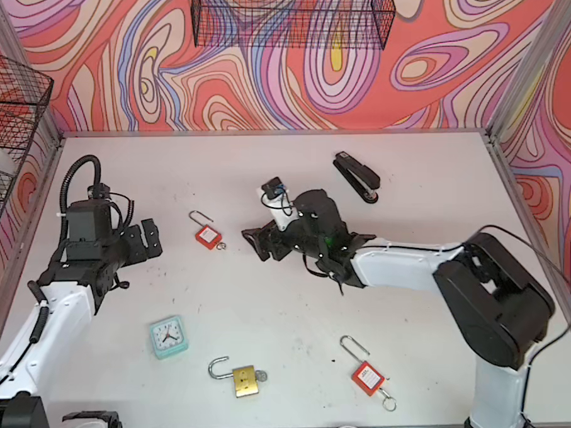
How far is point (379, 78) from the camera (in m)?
1.166
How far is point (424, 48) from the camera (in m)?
1.103
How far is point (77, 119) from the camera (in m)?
1.239
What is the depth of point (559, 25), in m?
1.025
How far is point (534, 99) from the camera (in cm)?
113.4
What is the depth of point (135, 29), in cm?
105.3
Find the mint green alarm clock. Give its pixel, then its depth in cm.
(169, 340), 85.5 cm
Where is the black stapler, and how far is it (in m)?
(366, 182), 1.081 m
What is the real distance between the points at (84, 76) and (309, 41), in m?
0.555
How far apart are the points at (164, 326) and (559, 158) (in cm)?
91.6
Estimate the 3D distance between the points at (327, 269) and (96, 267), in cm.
35.2
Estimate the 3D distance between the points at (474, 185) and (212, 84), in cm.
69.6
